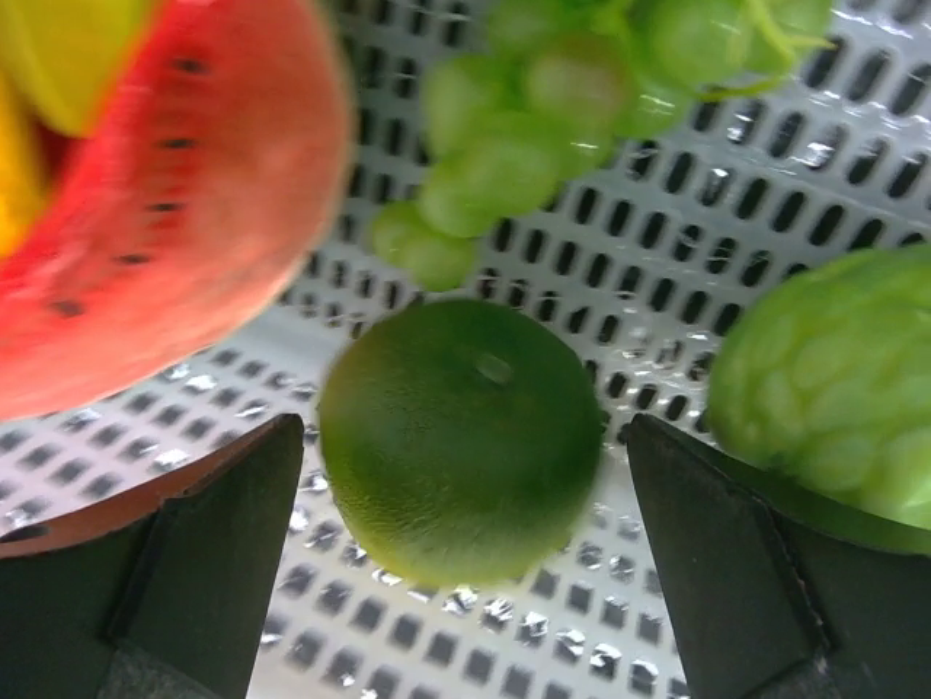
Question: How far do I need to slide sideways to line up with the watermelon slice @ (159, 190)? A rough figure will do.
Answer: 67 mm left.

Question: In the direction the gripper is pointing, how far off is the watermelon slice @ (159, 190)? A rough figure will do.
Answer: 27 mm.

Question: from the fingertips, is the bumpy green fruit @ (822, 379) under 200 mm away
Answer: Yes.

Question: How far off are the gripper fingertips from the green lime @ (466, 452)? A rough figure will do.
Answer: 27 mm.

